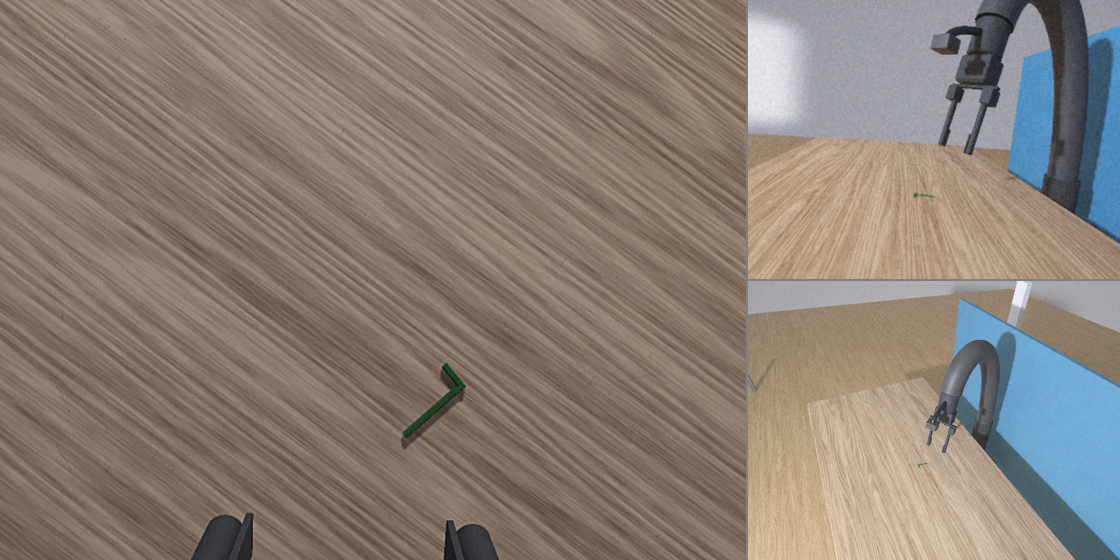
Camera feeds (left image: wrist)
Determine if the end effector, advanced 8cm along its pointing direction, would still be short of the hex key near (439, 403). yes
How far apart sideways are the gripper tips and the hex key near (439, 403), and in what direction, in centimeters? It's 4.2cm right.
